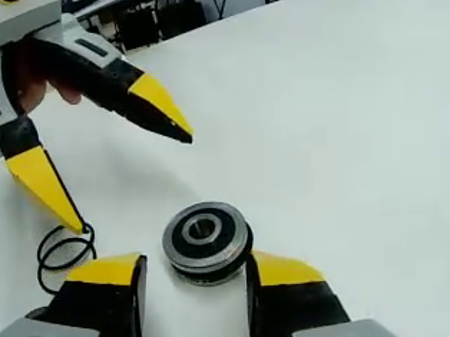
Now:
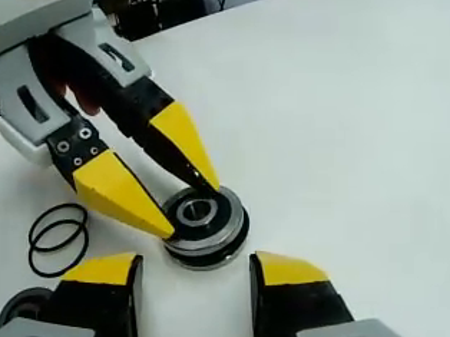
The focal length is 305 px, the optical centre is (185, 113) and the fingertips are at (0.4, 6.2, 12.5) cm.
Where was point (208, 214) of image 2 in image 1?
[213, 232]
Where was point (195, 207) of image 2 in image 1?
[200, 225]
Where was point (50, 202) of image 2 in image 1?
[57, 221]
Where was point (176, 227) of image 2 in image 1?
[182, 245]
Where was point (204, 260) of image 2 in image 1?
[209, 277]
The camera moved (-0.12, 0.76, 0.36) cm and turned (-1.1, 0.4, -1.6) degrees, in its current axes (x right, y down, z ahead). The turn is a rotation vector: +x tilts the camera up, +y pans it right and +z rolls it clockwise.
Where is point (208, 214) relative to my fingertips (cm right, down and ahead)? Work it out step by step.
In image 1: (213, 232)
Lens distortion: too large to triangulate
Depth by eye ~ 13.2 cm
Right of the camera ~ 1.0 cm
Down from the camera ~ 4.6 cm
From the fingertips = (right, down, depth) - fingertips = (1.0, 4.6, 13.2) - (0.4, 6.2, 12.5) = (0.6, -1.6, 0.7) cm
Between the fingers? maybe
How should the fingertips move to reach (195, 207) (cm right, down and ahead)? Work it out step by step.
In image 1: (200, 225)
Lens distortion: too large to triangulate
Depth by eye ~ 13.9 cm
Right of the camera = (x - centre x) * depth / focal length = (195 - 185) * 13.9 / 305 = 0.5 cm
Down from the camera = (y - centre y) * depth / focal length = (207 - 113) * 13.9 / 305 = 4.3 cm
From the fingertips = (right, down, depth) - fingertips = (0.5, 4.3, 13.9) - (0.4, 6.2, 12.5) = (0.1, -1.9, 1.4) cm
Between the fingers? maybe
